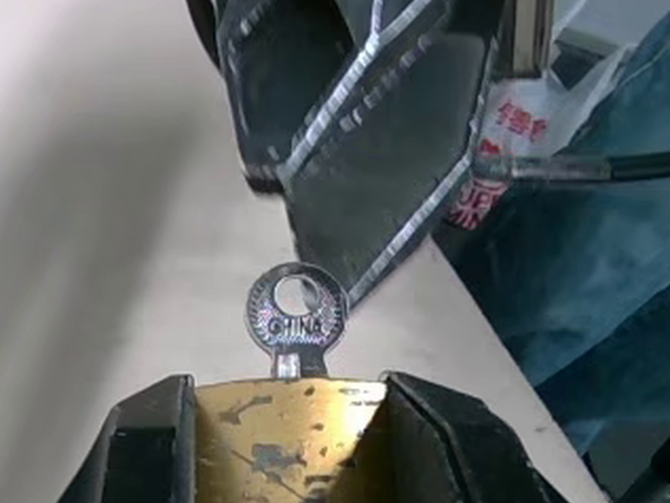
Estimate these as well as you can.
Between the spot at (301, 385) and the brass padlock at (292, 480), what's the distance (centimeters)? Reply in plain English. Measured point to point, the spot at (301, 385) and the brass padlock at (292, 480) are 1.1 centimeters apart.
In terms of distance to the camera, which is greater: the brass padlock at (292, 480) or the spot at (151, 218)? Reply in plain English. In terms of distance to the camera, between the brass padlock at (292, 480) and the spot at (151, 218) the larger belongs to the spot at (151, 218).
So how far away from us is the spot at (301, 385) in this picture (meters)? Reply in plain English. The camera is separated from the spot at (301, 385) by 0.094 meters.
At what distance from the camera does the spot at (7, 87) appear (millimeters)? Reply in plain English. The spot at (7, 87) has a depth from the camera of 315 millimeters.
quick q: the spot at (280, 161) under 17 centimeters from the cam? yes
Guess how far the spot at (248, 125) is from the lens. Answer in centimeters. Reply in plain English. The spot at (248, 125) has a depth from the camera of 9.3 centimeters.
